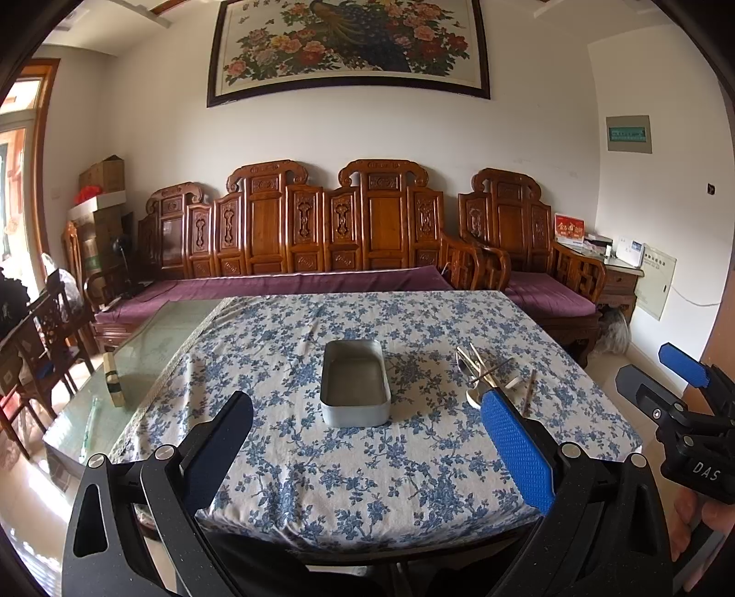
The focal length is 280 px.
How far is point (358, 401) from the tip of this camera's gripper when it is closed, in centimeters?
41.8

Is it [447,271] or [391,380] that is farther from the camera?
[447,271]

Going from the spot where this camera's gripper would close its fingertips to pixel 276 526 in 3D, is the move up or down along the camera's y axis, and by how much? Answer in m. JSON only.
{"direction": "down", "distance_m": 0.255}

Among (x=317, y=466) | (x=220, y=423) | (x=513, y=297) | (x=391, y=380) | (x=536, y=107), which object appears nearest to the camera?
(x=220, y=423)

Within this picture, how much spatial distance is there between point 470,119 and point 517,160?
1.348ft

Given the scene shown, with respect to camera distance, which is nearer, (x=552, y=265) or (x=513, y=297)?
(x=513, y=297)

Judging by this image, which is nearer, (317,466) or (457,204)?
(317,466)

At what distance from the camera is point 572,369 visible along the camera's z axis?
57.2 cm

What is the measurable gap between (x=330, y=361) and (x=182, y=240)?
157.3 cm

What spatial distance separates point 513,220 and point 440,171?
1.841 ft

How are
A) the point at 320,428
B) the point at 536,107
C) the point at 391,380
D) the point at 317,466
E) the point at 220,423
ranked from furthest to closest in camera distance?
1. the point at 536,107
2. the point at 391,380
3. the point at 320,428
4. the point at 317,466
5. the point at 220,423

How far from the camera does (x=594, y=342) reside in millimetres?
1211

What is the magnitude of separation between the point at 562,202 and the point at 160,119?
9.680 ft

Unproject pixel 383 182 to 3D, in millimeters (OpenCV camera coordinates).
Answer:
(93, -752, 1510)

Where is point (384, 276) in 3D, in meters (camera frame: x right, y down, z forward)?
(0.093, -0.191, 1.489)

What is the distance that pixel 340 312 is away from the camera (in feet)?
2.87

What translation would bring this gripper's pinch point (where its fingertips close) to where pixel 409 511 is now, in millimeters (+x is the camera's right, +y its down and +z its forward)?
(58, 239, 186)

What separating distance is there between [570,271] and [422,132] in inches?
48.52

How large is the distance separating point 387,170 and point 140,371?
60.12 inches

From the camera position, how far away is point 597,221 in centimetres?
160.0

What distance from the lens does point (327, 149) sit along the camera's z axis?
1.46 meters

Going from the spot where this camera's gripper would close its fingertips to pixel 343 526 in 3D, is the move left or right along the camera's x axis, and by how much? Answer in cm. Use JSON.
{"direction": "left", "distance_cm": 3.1}

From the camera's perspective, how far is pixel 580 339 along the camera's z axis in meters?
1.18

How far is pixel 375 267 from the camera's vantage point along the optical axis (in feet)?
5.31

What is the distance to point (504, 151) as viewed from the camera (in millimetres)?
1453

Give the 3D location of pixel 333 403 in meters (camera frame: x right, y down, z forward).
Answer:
(-0.065, 0.174, 0.519)

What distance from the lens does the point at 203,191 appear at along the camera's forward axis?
59.14 inches
